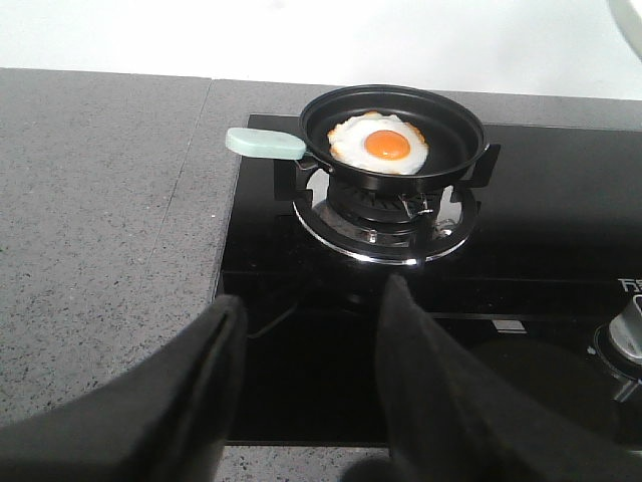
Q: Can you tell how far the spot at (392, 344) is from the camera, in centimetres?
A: ~11.6 cm
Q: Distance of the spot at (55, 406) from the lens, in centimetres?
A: ~31.8 cm
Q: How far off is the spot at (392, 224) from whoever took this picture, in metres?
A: ~0.435 m
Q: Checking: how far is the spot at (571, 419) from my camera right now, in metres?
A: ~0.322 m
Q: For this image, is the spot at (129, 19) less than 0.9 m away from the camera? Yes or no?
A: yes
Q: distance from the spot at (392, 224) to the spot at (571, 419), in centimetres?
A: ~19.6 cm
